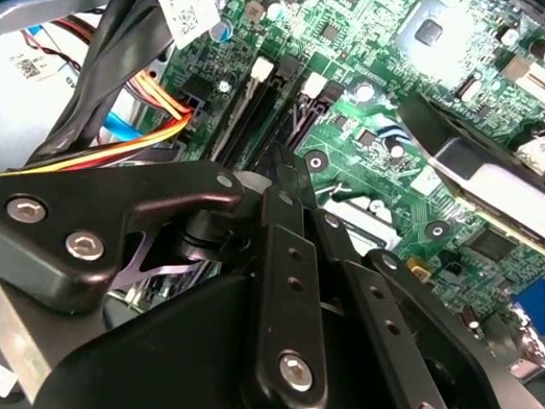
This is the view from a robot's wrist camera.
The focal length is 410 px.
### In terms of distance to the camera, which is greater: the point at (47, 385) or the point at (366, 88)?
the point at (366, 88)

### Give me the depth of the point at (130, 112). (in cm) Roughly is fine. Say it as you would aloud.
nineteen centimetres

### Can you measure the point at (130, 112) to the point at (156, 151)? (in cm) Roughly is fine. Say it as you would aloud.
four centimetres

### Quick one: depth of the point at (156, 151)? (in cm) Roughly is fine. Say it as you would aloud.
sixteen centimetres

